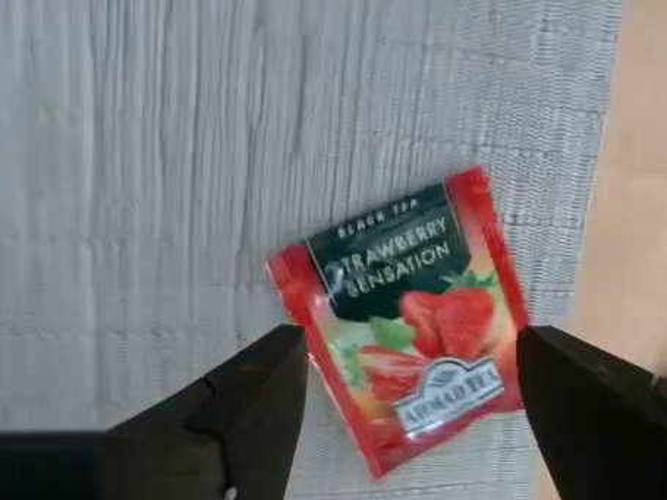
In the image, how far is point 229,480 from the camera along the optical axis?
62 mm

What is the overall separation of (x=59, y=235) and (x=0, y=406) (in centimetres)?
4.6

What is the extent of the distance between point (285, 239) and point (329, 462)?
0.070 metres

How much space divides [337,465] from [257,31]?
4.90 inches

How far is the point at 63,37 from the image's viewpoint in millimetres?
111

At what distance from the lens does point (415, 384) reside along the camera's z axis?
13.8 centimetres

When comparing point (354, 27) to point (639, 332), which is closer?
point (354, 27)

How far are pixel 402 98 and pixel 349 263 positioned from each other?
46 millimetres

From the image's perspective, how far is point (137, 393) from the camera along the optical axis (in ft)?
0.425

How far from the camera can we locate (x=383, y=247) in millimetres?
130

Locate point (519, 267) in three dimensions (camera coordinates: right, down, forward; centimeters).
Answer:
(5.8, 0.5, 14.3)

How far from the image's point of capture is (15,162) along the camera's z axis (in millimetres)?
115

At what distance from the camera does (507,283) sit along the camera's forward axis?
13.8 centimetres

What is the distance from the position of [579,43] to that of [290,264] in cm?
10.4

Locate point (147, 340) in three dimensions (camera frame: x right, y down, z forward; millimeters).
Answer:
(-48, 24, 128)

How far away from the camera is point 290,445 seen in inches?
3.58

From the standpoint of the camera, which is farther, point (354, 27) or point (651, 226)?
point (651, 226)

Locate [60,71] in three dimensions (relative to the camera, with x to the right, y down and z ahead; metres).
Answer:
(-0.062, -0.041, 0.113)

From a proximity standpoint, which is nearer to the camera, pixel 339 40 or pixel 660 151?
pixel 339 40

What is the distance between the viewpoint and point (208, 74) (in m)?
0.118
